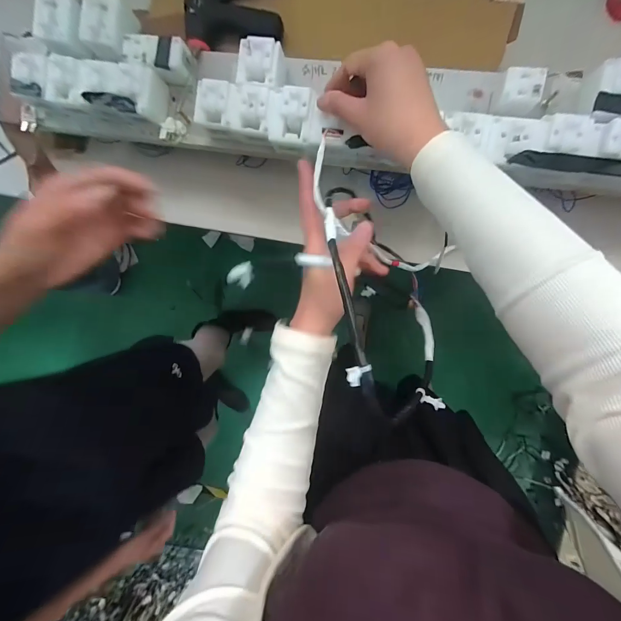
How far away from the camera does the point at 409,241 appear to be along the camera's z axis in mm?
444

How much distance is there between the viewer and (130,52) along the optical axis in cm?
36.5

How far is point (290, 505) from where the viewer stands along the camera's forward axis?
0.338 meters

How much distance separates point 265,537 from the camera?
0.975ft

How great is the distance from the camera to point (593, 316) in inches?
8.01

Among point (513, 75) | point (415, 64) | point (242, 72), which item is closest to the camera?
point (415, 64)

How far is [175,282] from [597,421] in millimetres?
1641

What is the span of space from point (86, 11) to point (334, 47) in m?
0.320

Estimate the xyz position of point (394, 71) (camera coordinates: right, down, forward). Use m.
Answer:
(0.072, -0.205, 0.269)

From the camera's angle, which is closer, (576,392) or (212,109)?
(576,392)

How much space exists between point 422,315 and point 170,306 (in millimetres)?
1431

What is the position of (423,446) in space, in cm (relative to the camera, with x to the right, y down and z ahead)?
(18.0, 21.7, 50.0)

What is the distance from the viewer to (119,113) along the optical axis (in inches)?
14.93

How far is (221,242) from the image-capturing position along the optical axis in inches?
56.71

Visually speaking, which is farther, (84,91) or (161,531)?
(161,531)

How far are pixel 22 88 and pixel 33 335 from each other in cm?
90.4

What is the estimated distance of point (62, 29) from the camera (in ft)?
1.230

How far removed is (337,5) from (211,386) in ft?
2.996

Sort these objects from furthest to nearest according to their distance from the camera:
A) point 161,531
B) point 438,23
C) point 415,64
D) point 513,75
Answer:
point 161,531
point 438,23
point 513,75
point 415,64

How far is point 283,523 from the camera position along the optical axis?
0.327 m

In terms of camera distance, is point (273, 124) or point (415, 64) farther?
point (273, 124)

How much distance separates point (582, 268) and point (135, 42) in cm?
49.9

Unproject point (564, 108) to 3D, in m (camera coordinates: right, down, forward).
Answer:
(0.272, -0.216, 0.336)
